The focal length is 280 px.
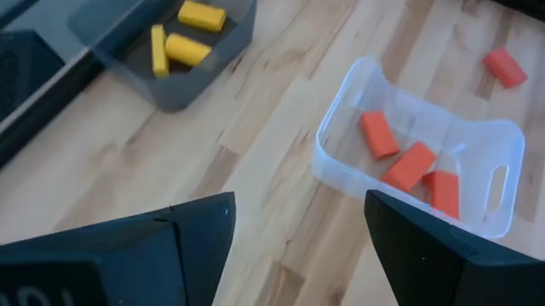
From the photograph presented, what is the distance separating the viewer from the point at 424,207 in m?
0.255

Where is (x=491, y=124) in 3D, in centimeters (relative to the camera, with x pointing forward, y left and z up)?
(30.4, -24.1, 3.5)

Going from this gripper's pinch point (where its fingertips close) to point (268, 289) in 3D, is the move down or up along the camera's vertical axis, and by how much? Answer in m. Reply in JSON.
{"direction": "down", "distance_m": 0.122}

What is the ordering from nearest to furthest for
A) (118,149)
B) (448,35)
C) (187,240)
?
(187,240), (118,149), (448,35)

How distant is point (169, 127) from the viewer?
0.349 meters

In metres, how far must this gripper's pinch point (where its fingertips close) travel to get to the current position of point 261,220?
0.214

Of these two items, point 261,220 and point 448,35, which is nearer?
point 261,220

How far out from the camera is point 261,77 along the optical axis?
1.270ft

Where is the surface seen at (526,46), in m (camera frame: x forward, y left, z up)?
(0.448, -0.412, 0.180)

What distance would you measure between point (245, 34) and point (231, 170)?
18.9 centimetres

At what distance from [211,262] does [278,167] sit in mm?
261

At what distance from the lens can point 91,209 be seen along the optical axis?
12.02 inches

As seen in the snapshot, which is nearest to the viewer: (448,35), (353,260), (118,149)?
(353,260)

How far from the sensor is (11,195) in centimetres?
30.4

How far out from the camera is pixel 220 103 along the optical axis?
36.7 centimetres

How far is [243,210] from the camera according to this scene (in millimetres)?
318

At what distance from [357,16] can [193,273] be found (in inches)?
18.87

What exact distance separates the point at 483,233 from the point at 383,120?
0.539 feet

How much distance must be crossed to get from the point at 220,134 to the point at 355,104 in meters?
0.188

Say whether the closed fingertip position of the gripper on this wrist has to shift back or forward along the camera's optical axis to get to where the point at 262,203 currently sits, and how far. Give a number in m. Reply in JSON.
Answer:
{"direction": "forward", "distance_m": 0.213}

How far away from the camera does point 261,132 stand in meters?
0.356

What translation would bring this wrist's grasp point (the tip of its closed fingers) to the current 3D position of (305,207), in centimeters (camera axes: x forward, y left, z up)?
(21.5, -2.5, -4.2)

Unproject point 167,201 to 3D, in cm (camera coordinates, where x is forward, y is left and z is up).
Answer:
(31.5, 12.3, -5.2)

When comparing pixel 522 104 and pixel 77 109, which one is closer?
pixel 77 109

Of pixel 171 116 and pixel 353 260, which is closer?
pixel 353 260

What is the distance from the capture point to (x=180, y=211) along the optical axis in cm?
8.0

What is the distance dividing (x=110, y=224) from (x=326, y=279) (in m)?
0.280
